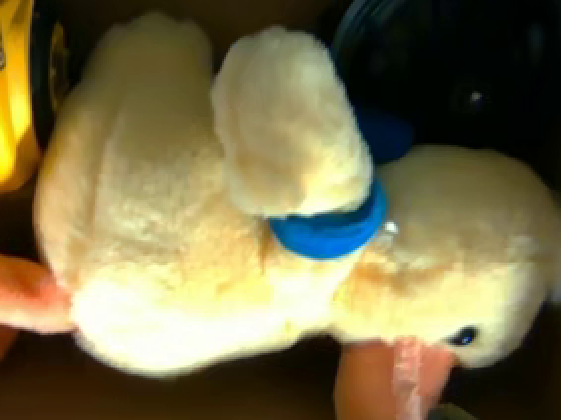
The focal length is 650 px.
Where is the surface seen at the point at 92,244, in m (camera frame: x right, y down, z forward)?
(-0.037, 0.007, 0.121)

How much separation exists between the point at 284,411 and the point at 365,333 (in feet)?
0.120

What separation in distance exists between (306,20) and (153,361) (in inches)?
3.43

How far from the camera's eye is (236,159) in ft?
0.379

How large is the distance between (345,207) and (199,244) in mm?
28

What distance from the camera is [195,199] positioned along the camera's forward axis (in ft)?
0.395

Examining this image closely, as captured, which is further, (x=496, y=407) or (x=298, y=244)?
(x=496, y=407)

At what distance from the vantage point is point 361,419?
147mm

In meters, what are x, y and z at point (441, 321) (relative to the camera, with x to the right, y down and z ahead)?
(0.031, 0.022, 0.133)

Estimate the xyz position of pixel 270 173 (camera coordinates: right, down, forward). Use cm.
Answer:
(-0.2, -0.6, 11.4)

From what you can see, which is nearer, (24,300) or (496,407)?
(24,300)

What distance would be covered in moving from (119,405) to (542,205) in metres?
0.104

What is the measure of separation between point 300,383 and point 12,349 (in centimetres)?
7.5

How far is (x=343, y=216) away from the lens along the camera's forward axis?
12.0cm

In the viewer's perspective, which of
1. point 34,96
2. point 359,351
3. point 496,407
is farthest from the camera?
point 496,407

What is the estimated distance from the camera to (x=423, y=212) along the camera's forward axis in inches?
5.08

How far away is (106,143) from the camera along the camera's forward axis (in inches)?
4.79

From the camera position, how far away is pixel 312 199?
0.115 m

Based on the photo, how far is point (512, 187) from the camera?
134mm

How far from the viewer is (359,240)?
0.121 m

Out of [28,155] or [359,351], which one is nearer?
[28,155]

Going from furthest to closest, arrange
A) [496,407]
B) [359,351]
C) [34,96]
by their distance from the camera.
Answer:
[496,407]
[359,351]
[34,96]

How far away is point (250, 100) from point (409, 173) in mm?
38
